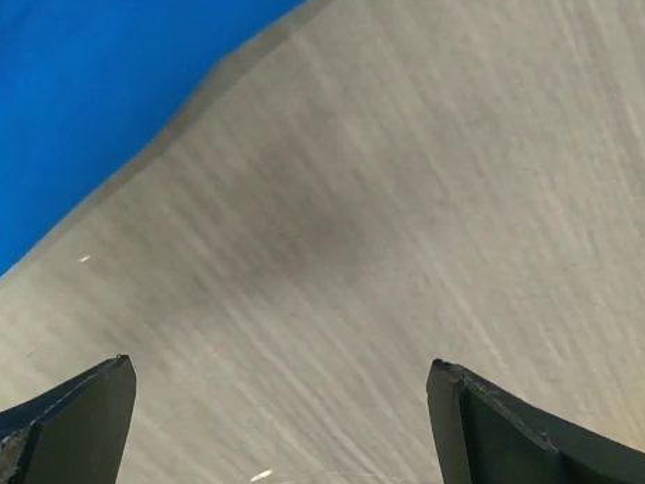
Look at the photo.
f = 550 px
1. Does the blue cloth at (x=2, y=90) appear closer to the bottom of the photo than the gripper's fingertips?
No.
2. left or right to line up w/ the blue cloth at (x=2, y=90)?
Left, no doubt.
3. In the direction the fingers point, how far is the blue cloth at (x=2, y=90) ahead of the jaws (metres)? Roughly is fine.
0.05 m along the approach axis.
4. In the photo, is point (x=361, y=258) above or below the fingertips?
Point (x=361, y=258) appears above the fingertips in the photo.
